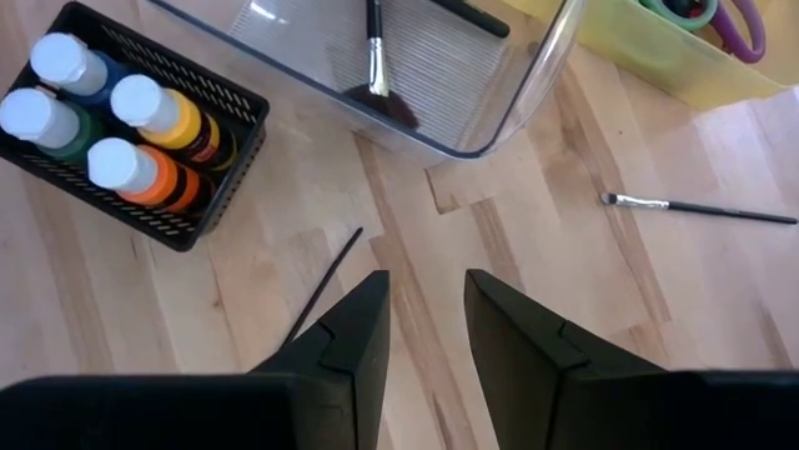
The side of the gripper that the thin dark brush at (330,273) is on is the left.
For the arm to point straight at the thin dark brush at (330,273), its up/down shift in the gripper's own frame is 88 mm down.
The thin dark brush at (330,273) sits 308 mm from the camera.
